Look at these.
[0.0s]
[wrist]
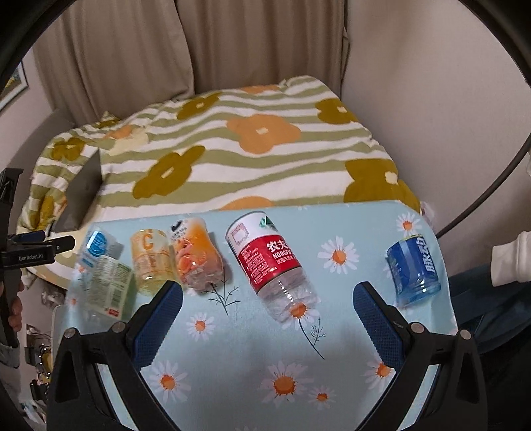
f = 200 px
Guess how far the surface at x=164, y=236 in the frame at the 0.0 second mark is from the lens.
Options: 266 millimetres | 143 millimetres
266 millimetres
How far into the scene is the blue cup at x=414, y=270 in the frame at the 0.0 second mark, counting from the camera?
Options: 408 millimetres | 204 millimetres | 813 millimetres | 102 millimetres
204 millimetres
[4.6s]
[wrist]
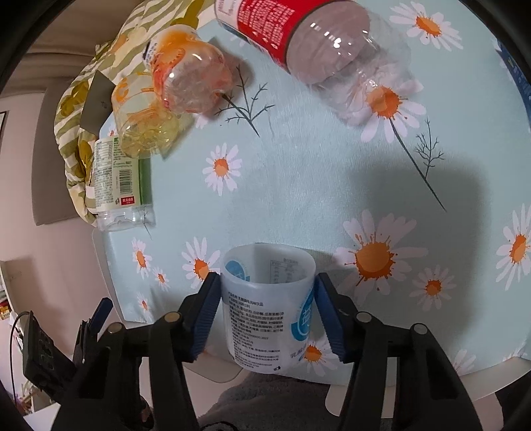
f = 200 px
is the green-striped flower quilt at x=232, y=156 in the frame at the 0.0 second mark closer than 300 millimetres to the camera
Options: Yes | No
No
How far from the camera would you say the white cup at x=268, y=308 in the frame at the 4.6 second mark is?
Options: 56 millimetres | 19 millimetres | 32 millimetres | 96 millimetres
96 millimetres
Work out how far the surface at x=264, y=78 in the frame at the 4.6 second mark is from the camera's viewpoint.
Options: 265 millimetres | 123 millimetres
123 millimetres
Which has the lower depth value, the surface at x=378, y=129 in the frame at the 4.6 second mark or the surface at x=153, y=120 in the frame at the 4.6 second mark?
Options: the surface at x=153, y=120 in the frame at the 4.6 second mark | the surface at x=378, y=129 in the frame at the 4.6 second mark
the surface at x=378, y=129 in the frame at the 4.6 second mark
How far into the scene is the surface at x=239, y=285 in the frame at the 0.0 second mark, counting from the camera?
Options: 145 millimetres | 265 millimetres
265 millimetres
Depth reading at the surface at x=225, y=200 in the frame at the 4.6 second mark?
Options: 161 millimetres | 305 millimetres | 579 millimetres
161 millimetres
